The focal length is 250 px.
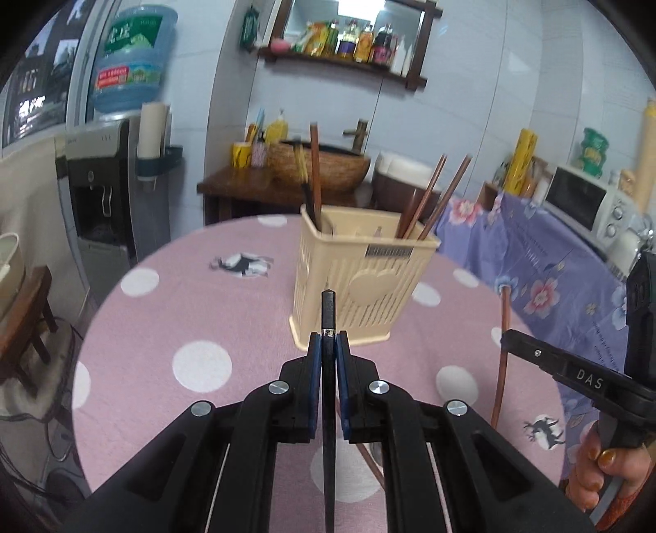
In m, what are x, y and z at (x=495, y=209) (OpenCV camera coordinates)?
(0.779, -0.307, 0.963)

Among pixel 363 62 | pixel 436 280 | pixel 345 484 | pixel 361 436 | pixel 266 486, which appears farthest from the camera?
pixel 363 62

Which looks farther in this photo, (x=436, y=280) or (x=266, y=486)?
(x=436, y=280)

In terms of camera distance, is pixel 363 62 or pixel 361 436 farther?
pixel 363 62

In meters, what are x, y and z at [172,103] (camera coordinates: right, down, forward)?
(-0.552, -0.606, 0.601)

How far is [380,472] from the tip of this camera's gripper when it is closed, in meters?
0.166

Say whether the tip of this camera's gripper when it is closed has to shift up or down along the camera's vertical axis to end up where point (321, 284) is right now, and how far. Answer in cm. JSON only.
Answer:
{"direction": "up", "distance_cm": 2.6}

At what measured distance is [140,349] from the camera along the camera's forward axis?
0.228 meters

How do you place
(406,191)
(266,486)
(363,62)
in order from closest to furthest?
(266,486) → (406,191) → (363,62)

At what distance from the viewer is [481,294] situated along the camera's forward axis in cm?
49.6

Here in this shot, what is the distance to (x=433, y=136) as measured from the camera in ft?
3.357

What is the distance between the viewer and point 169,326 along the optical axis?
270 millimetres

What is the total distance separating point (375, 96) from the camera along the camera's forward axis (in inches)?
36.71

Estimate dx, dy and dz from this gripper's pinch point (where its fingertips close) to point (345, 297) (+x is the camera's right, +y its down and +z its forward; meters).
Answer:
(0.017, -0.012, 0.124)

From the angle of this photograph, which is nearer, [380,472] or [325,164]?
[380,472]

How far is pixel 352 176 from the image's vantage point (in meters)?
0.809

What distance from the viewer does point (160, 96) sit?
570mm

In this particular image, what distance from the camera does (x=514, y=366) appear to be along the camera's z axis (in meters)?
0.323

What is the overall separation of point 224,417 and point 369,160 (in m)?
0.914

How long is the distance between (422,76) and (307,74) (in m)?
0.538

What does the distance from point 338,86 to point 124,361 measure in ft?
4.006

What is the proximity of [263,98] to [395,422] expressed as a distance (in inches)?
50.04

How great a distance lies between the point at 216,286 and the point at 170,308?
8.0 centimetres

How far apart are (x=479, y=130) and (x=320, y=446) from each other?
4.697 ft

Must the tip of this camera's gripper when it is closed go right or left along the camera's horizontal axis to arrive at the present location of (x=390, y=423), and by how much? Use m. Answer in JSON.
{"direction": "right", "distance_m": 0.018}

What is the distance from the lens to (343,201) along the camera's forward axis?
792 millimetres

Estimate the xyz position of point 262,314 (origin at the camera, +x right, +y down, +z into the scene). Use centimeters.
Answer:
(-9.0, 5.2, 32.8)
